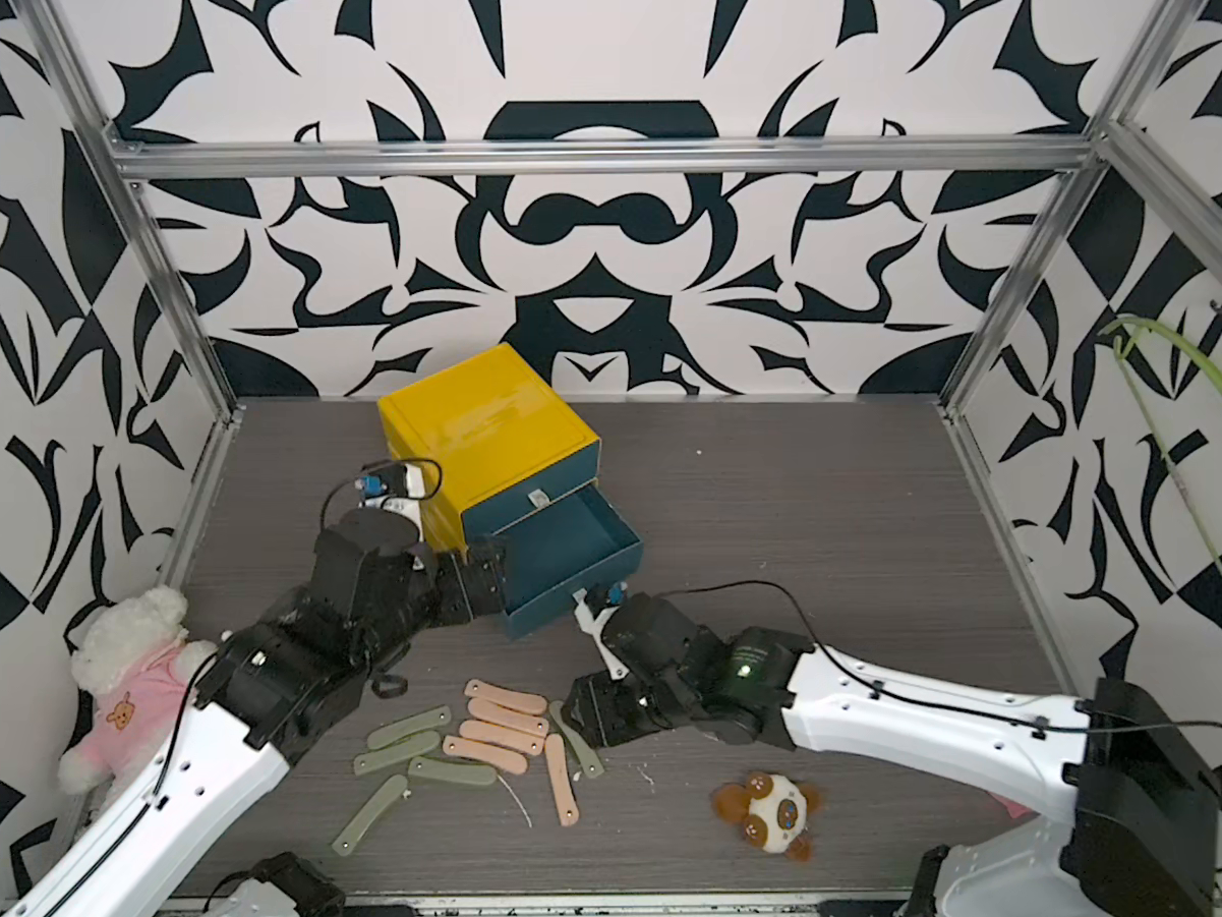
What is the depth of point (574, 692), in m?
0.738
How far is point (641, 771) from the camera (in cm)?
86.9
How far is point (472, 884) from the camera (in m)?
0.796
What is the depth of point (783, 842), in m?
0.798
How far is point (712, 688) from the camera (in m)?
0.598
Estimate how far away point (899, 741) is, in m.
0.505
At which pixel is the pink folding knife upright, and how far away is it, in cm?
(565, 797), 84.4 cm
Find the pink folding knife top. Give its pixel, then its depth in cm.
(502, 693), 91.7 cm
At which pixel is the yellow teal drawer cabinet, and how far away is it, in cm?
(520, 470), 85.5 cm
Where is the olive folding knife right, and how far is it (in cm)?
(592, 764), 86.5 cm
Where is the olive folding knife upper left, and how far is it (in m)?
(388, 732), 0.885 m
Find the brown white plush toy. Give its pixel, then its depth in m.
(773, 811), 0.807 m
